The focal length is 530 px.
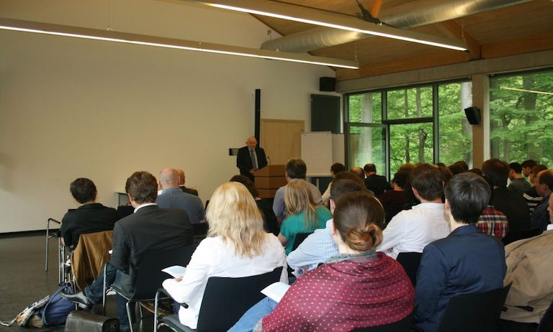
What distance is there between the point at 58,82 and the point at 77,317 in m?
7.02

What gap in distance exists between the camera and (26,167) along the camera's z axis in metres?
9.34

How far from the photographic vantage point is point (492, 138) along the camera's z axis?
10531 millimetres

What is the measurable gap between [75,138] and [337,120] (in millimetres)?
6372

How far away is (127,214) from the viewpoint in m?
5.74

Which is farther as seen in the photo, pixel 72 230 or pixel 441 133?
pixel 441 133

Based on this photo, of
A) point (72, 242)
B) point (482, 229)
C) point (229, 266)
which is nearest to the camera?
point (229, 266)

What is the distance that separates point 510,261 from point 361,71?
10.2 metres

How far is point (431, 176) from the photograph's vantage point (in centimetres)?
342

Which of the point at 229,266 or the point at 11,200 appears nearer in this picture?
the point at 229,266

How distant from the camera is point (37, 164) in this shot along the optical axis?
9445mm

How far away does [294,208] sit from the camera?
407 centimetres

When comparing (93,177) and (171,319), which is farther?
(93,177)

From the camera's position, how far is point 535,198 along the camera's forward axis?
6.18 meters

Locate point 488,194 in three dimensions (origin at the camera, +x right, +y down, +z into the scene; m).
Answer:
(1.00, 0.13, 2.52)

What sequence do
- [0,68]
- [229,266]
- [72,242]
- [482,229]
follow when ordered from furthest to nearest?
[0,68]
[72,242]
[482,229]
[229,266]

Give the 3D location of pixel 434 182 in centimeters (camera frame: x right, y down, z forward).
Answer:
(100, 11, 338)

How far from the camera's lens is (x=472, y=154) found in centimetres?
1066

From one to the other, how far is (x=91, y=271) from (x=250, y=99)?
8090 millimetres

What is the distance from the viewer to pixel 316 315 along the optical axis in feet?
5.74

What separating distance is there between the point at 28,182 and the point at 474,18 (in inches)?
330

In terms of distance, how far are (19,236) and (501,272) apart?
8.71 meters

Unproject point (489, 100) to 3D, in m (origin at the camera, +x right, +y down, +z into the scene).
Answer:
(4.19, -1.30, 10.52)
